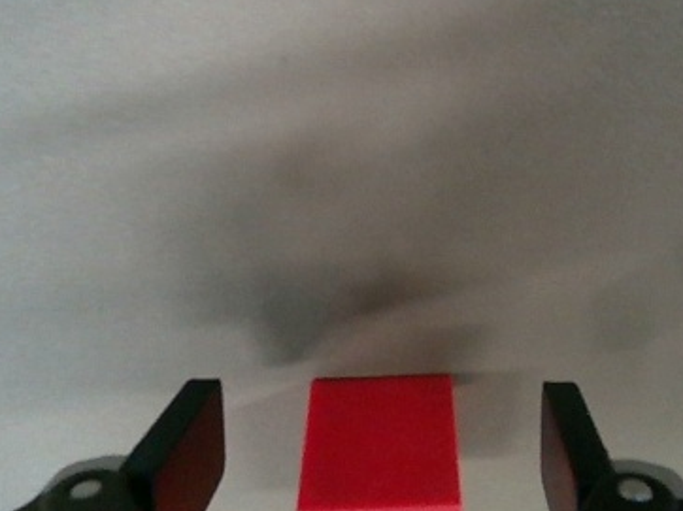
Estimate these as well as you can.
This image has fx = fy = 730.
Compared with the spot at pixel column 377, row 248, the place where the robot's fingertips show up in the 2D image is lower.
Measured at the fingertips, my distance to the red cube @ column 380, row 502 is 2.1 cm.
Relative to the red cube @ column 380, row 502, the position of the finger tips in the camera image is higher.
